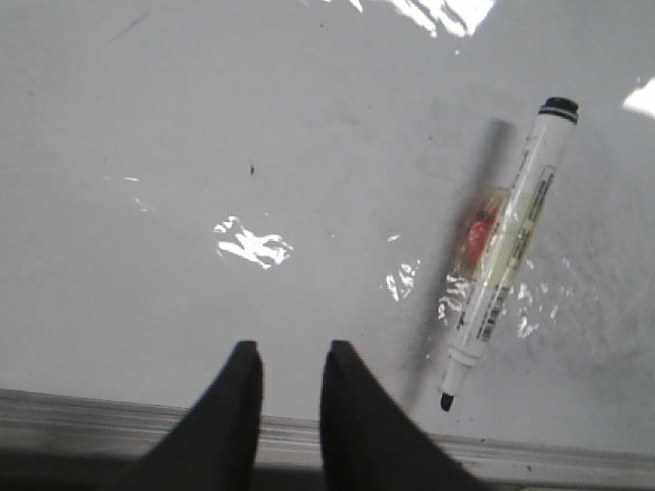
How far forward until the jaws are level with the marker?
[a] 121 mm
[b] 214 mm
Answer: [a] 121 mm
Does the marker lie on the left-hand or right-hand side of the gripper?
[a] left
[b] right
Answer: [b] right
